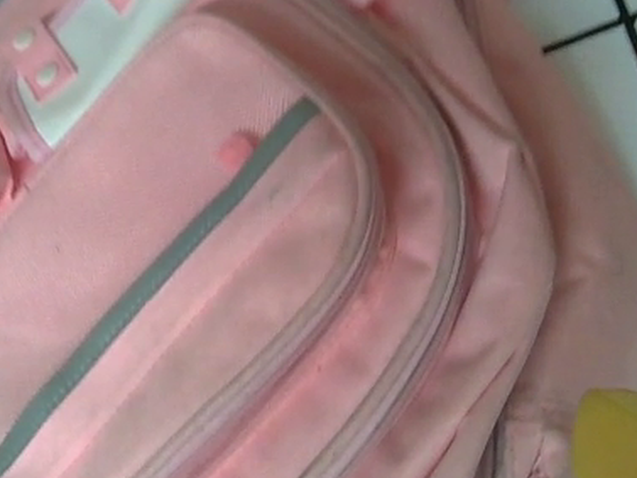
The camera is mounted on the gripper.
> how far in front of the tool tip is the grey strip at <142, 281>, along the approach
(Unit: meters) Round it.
0.14 meters.
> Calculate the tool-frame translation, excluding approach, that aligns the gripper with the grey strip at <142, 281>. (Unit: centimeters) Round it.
The gripper should go 3 centimeters left and 7 centimeters down.
